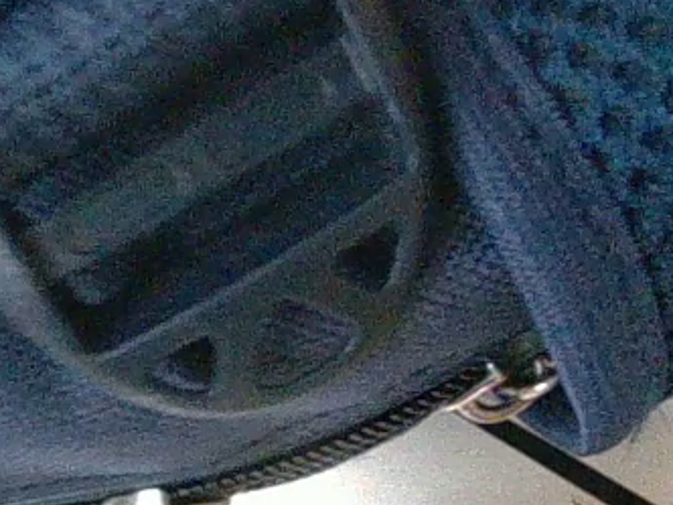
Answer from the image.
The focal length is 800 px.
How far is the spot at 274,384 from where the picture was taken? Estimated at 70mm.
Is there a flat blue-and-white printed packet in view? nope
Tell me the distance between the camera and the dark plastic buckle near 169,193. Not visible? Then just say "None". Looks like 59mm.
